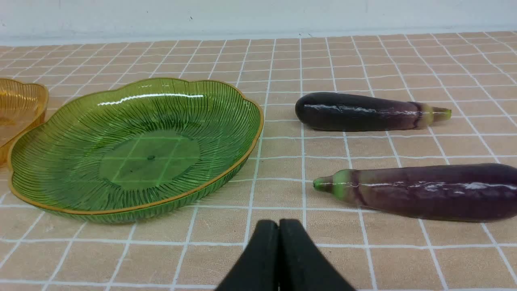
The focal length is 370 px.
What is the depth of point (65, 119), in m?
0.427
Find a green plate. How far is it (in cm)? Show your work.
Location: (226, 178)
Edge pixels: (9, 185), (263, 117)
Size in the image = √((263 − 9)² + (185 − 117)²) = 263 px
Physical size ≈ 24.0 cm
Distance from the camera = focal length × physical size ÷ size in the image = 370 × 24.0 ÷ 263 = 33.8 cm
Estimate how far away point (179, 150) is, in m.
0.414
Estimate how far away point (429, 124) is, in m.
0.427
